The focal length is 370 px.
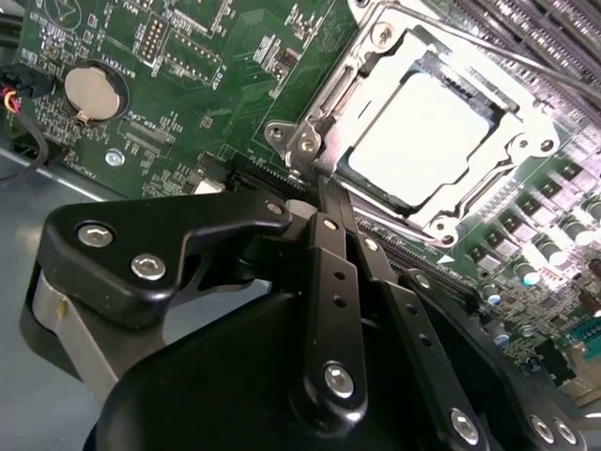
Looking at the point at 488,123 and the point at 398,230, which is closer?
the point at 488,123

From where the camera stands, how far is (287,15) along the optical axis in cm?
12.7

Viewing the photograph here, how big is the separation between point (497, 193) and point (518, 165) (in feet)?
0.046

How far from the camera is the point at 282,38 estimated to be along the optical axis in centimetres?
13.1

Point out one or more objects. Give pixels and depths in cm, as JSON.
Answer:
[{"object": "silvery square cpu", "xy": [422, 135], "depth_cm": 14.0}]

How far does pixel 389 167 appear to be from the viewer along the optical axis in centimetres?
14.7

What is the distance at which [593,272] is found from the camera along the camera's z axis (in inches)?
7.07

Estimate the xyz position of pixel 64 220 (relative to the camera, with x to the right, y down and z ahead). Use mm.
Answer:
(-46, -1, 72)

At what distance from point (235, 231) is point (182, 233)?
1.7cm

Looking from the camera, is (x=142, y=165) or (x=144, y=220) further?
(x=142, y=165)

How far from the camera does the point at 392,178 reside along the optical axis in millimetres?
150

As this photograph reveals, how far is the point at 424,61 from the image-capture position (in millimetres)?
128

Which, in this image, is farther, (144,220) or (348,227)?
(348,227)

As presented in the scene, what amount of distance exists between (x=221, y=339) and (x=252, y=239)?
0.134 feet

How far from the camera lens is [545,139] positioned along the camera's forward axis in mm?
146

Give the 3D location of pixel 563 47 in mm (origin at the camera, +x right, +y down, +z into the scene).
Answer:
(92, -61, 128)

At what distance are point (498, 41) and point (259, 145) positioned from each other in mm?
94

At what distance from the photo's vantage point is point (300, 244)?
112 mm
